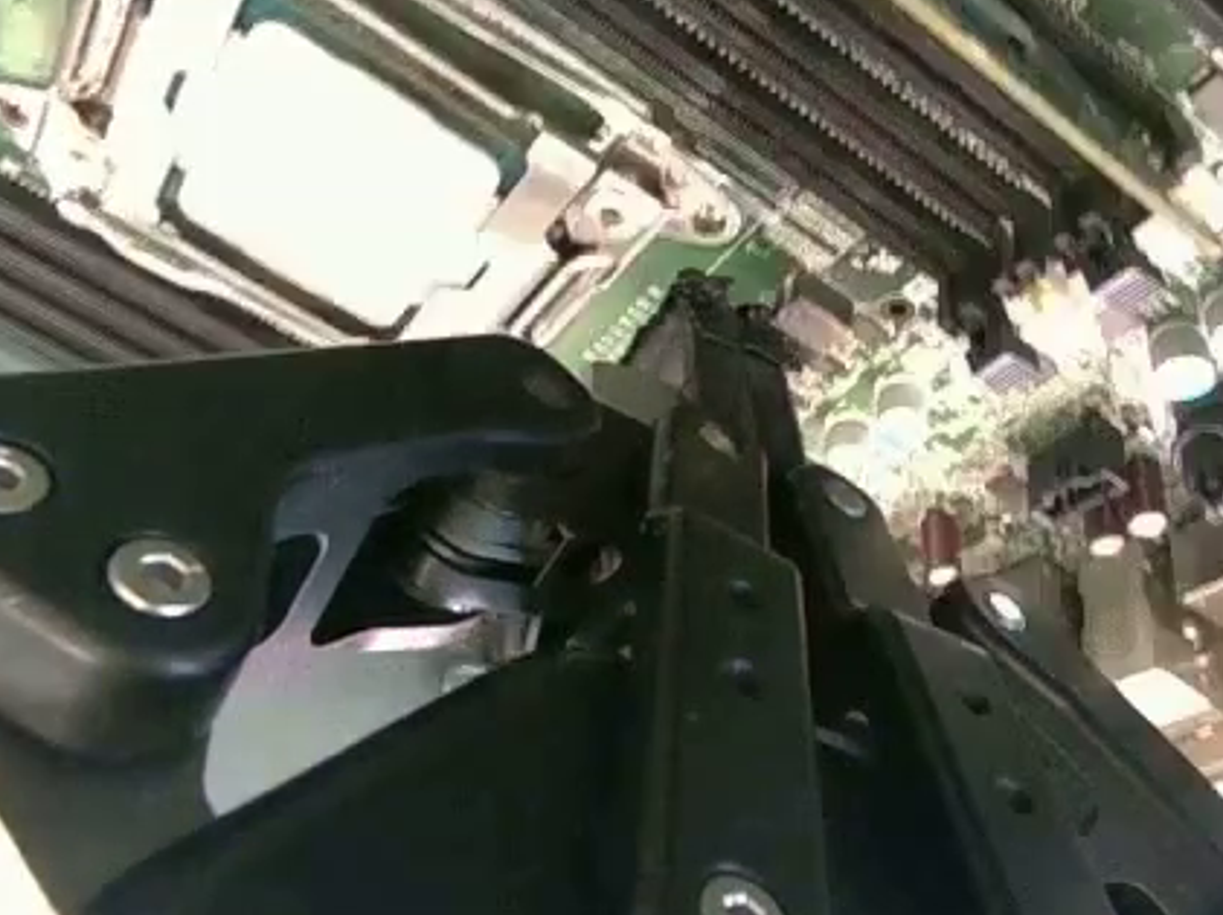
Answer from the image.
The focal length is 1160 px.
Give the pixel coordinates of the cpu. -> (332, 169)
